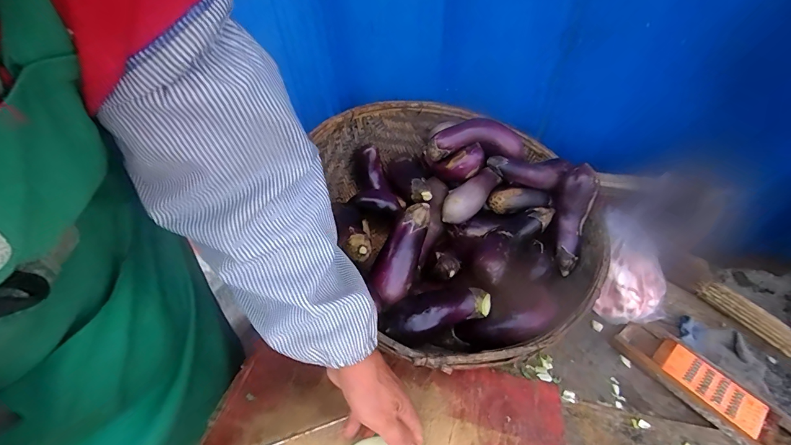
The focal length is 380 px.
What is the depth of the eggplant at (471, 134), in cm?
69.5
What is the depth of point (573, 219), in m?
0.618
